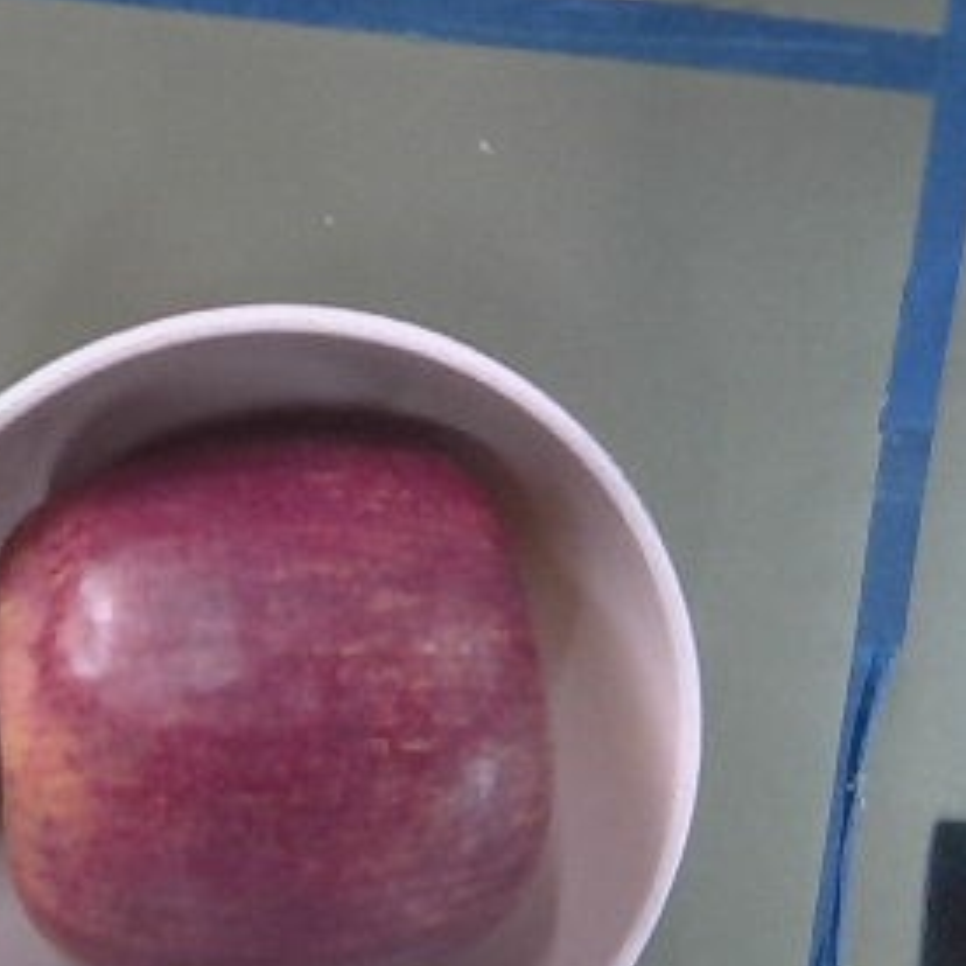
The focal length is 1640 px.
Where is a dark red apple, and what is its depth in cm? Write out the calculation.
Location: (267, 684)
Edge pixels: (0, 747), (540, 670)
Apparent size = sqrt((540 - 0)^2 + (747 - 670)^2) = 545 px
True size ≈ 7.1 cm
Depth = focal length * true size / apparent size = 1640 * 7.1 / 545 = 21.4 cm
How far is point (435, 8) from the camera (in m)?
0.256
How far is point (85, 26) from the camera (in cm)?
24.5
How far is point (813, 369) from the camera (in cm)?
28.2
